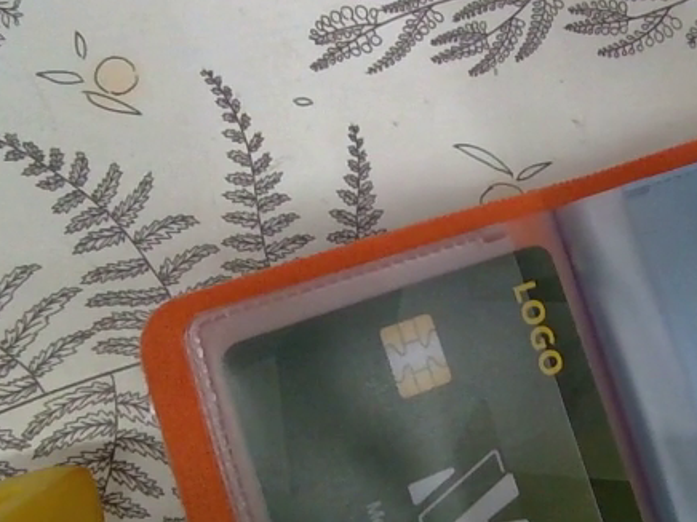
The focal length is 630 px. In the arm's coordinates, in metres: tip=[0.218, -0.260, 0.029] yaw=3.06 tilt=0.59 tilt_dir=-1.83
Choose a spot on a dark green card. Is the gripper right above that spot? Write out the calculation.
Dark green card: pixel (424, 521)
Spot straight below the gripper: (409, 491)
Gap right in the picture ~ 0.002 m
Gap up in the picture ~ -0.004 m
Picture right, in the arm's axes = (cos(yaw), sin(yaw)) = (cos(3.06), sin(3.06)) = (-0.997, 0.082)
Picture up, in the arm's axes = (-sin(yaw), cos(yaw)) = (-0.082, -0.997)
Move = gap right * picture right + gap up * picture up = 0.002 * (-0.997, 0.082) + (-0.004) * (-0.082, -0.997) = (-0.002, 0.004) m
Goal = tip + move = (0.218, -0.260) + (-0.002, 0.004) = (0.216, -0.256) m
Distance to move = sqrt((-0.002)**2 + 0.004**2) = 0.004 m
Lined up (within 0.02 m)? 0.004 < 0.02, so yes
